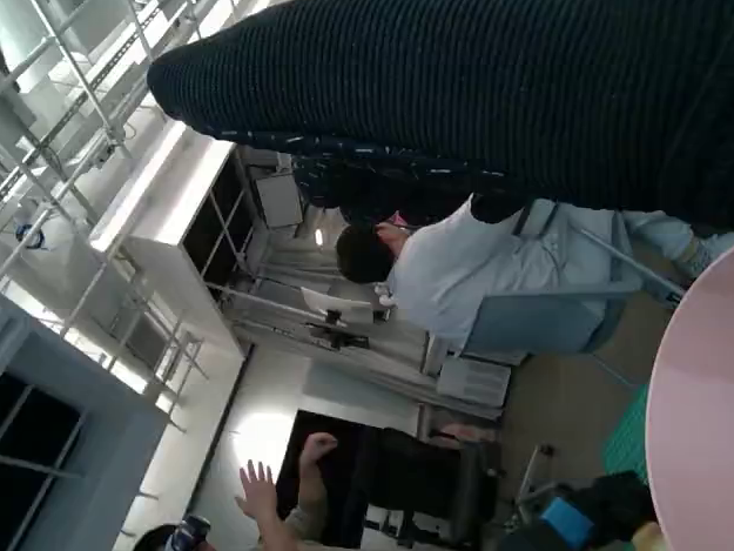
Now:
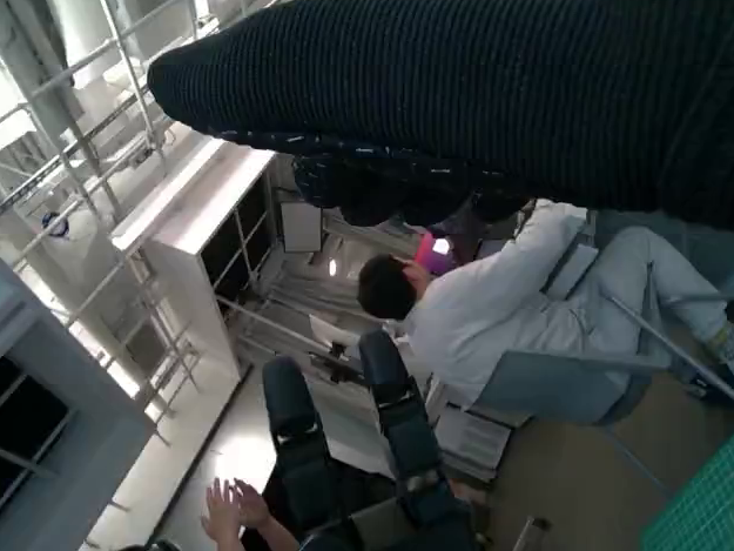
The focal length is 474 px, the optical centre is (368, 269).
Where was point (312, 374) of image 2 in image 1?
[313, 343]
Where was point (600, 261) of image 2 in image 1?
hidden
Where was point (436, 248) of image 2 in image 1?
hidden
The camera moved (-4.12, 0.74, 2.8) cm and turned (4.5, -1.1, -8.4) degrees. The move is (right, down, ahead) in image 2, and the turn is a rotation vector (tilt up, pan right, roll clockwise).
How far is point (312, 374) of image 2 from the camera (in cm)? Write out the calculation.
Match in image 1: (313, 343)
Lens distortion: small
With the camera's turn undone = (313, 343) rotated by (-4.5, 1.1, 8.4) degrees = (308, 373)
Disparity in x = 308 - 312 = -4 px, too small to triangulate
Estimated depth ~ 448.6 cm
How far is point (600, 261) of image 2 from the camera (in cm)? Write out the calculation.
Match in image 1: hidden, so can't triangulate
Estimated depth ~ 144.6 cm
